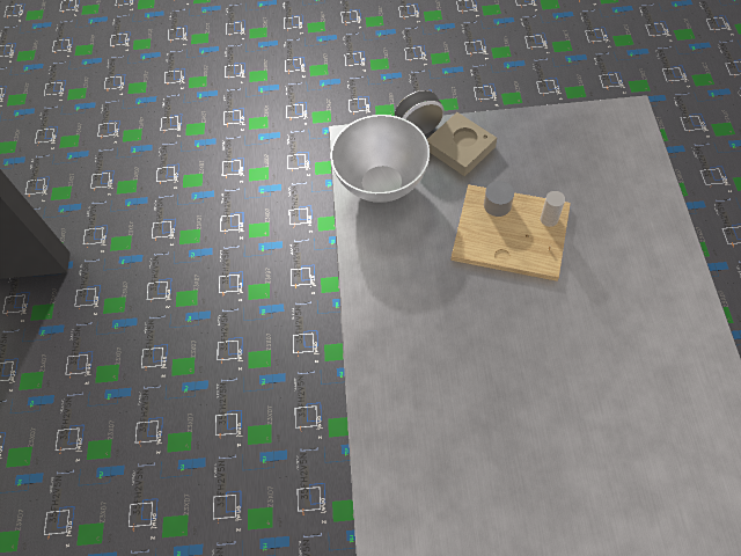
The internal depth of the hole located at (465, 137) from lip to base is 10 millimeters.
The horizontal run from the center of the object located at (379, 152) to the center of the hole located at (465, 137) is 167 millimeters.
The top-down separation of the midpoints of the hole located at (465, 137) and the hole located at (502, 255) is 240 millimeters.
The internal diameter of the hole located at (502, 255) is 25 millimeters.
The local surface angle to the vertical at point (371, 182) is 90°.
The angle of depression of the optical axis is 61°.
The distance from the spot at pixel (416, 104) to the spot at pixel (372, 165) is 128 millimeters.
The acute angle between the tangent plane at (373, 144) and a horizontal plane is 56°.
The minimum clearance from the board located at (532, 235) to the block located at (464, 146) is 26 millimeters.
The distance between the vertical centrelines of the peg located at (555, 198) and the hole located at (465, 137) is 212 millimeters.
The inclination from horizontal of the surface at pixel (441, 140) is 0°.
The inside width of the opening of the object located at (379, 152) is 157 millimeters.
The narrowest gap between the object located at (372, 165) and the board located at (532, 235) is 85 millimeters.
